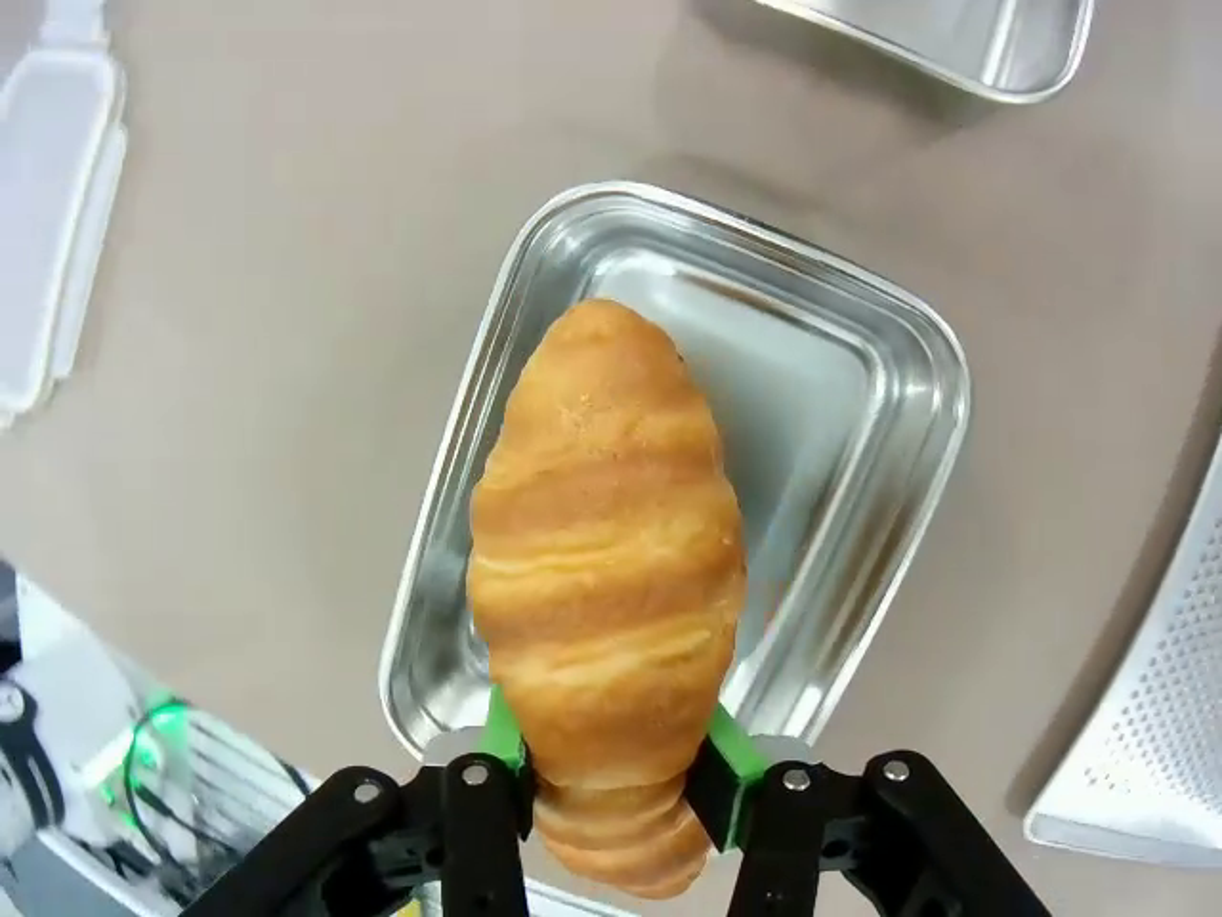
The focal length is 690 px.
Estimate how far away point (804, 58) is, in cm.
19.5
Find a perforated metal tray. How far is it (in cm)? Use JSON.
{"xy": [1135, 791], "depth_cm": 23.0}
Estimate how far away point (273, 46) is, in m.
0.22
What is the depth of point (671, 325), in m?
0.22
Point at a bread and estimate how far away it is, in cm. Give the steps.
Location: (608, 572)
Opposite edges: (469, 589), (739, 605)
Apparent span = sqrt((739 - 469)**2 + (605 - 589)**2) = 270 px
Physical span ~ 4.6 cm
Distance from the camera = focal length * physical span / apparent span = 690 * 4.6 / 270 = 11.8 cm
